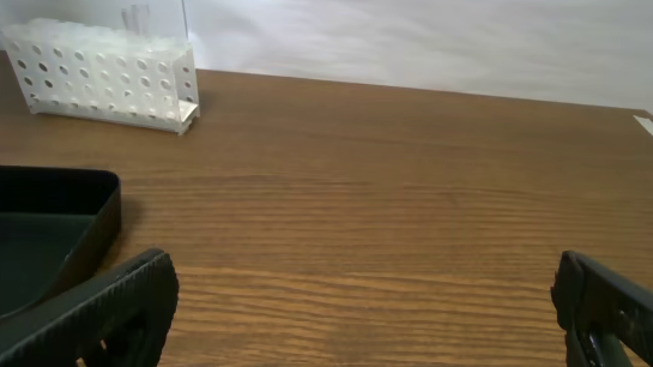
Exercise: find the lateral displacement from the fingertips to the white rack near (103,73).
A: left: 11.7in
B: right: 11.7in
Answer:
A
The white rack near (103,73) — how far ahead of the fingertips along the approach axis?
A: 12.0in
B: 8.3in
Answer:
A
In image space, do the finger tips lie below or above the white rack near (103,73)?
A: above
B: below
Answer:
B
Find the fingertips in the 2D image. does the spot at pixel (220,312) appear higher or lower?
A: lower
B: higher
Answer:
A
